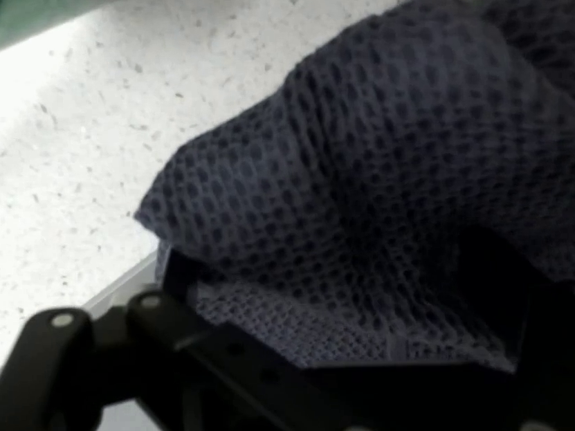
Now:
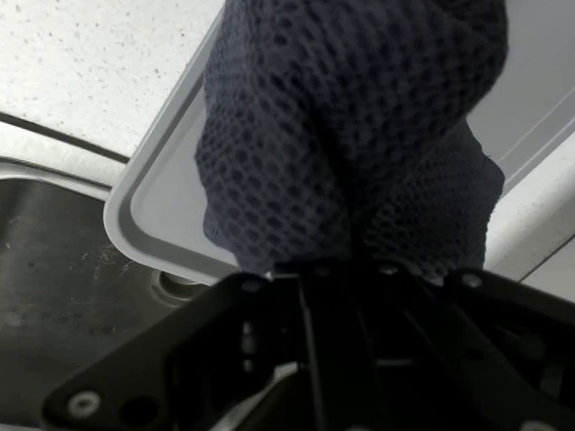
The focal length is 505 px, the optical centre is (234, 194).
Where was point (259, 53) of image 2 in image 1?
moved
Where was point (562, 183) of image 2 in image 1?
out of view
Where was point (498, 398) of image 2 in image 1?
on the gripper
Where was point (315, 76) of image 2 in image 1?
moved
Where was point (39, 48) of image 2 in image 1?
out of view
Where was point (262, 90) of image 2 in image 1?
moved
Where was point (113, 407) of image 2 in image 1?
on the gripper
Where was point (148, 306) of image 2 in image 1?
out of view
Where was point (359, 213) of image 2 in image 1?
moved
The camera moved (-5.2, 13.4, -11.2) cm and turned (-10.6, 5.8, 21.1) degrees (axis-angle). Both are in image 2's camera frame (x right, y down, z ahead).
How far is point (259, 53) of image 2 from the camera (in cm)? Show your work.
Match in image 1: it moved, so can't triangulate
Estimated depth ≈ 12.6 cm
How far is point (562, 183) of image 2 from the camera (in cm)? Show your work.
Match in image 1: out of view, so can't triangulate
Estimated depth ≈ 47.7 cm
